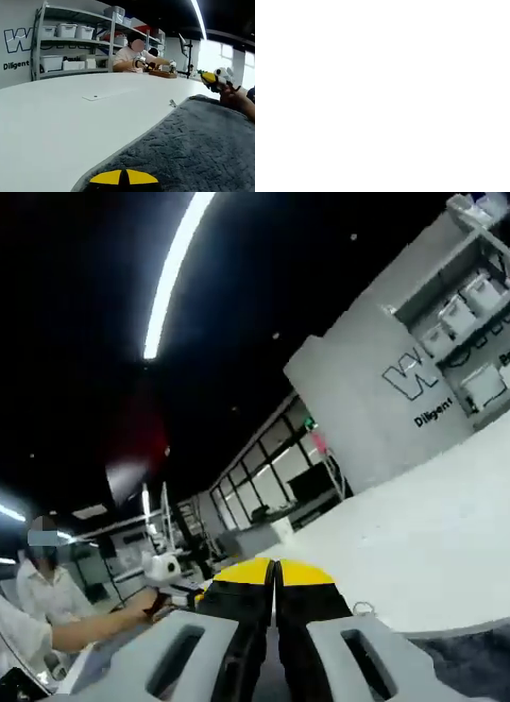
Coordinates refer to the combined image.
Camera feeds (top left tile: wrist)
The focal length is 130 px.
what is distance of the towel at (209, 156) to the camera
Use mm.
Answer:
137
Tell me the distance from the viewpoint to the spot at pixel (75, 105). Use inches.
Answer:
12
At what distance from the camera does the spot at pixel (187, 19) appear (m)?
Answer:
3.75
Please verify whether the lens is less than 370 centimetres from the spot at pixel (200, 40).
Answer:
no
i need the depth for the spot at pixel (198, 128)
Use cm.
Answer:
22
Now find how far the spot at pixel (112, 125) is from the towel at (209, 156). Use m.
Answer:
0.17
